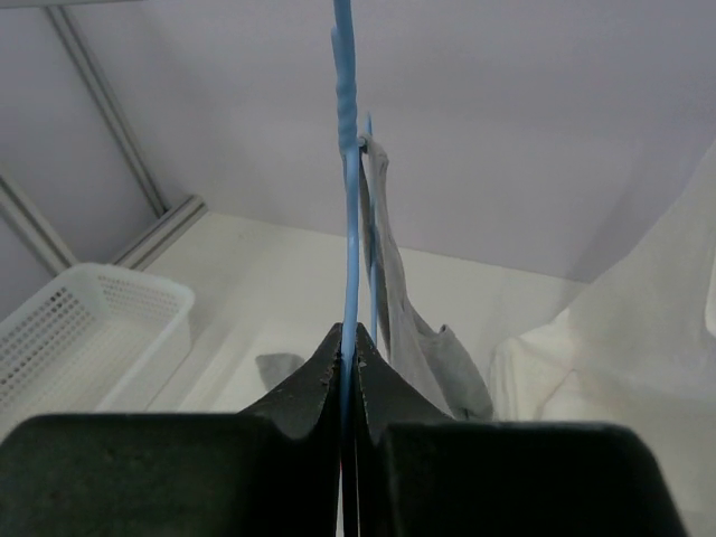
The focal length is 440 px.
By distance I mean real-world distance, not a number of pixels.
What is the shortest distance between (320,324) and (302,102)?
34.5cm

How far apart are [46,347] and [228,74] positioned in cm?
51.2

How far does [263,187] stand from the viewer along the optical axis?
33.10 inches

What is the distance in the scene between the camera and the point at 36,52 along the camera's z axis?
2.326 feet

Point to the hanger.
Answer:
[348, 147]

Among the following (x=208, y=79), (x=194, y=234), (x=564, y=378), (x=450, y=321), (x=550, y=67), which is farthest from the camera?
(x=194, y=234)

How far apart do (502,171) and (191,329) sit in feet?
1.78

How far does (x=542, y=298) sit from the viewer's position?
0.68 m

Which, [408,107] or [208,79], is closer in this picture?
[408,107]

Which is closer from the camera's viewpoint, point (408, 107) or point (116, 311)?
point (408, 107)

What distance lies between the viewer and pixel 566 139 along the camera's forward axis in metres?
0.55

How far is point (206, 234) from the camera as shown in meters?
0.91

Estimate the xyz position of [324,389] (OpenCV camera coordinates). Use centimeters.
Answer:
(-0.7, 2.5, 9.2)

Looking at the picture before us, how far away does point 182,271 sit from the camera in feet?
2.72

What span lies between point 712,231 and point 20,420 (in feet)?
2.80

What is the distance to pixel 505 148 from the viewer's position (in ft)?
1.94

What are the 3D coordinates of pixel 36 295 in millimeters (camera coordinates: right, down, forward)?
(-487, 36, 657)

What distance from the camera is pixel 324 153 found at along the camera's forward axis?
72.3 centimetres
